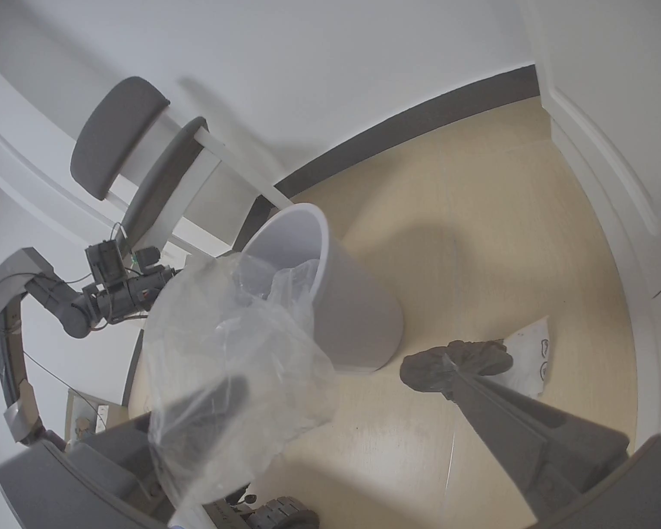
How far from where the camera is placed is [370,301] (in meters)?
0.29

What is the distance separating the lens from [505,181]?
0.35 m

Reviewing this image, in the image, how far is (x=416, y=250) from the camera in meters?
0.43

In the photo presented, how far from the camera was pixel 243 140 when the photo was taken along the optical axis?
0.74m

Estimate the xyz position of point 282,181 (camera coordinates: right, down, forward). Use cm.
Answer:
(-20.2, -34.4, 89.6)

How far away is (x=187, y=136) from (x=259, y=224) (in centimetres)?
69.3

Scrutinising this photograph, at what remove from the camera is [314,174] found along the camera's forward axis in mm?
829

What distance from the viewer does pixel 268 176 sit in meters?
0.90

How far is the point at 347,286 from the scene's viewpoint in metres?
0.24

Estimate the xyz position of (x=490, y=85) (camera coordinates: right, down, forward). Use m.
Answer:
(0.405, -0.469, 0.391)

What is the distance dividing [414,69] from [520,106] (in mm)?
300

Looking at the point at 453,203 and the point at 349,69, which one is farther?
the point at 349,69

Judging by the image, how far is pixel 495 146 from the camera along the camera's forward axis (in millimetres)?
398

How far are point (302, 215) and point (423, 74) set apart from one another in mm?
522

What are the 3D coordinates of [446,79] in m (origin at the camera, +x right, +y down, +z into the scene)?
(0.290, -0.483, 0.427)

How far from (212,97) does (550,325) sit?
3.365ft

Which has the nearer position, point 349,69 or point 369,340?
point 369,340

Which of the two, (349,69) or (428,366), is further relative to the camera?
(349,69)

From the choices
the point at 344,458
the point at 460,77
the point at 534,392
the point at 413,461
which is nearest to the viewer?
the point at 534,392

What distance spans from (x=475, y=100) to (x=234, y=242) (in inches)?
38.58

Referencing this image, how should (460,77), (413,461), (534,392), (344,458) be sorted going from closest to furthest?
1. (534,392)
2. (413,461)
3. (344,458)
4. (460,77)

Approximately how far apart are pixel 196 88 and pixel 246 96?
19.1 cm

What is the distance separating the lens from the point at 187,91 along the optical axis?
1.873 feet
